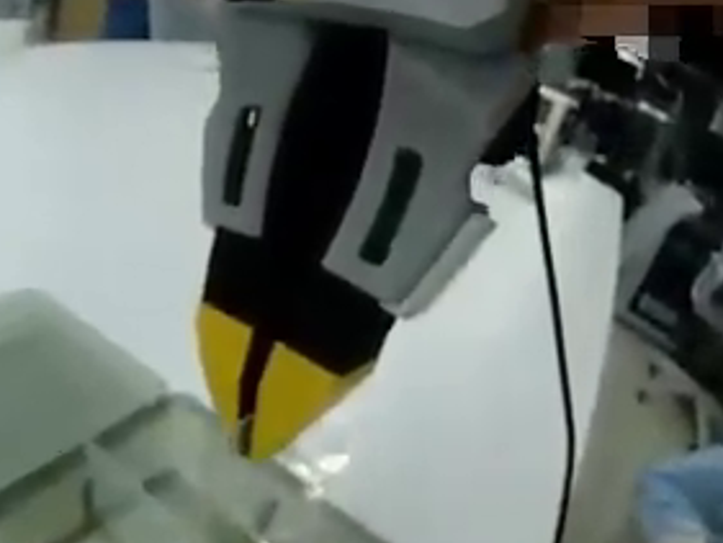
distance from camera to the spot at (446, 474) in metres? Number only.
0.300
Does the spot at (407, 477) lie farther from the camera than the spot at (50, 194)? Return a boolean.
False
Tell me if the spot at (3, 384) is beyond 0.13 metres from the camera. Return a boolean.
True
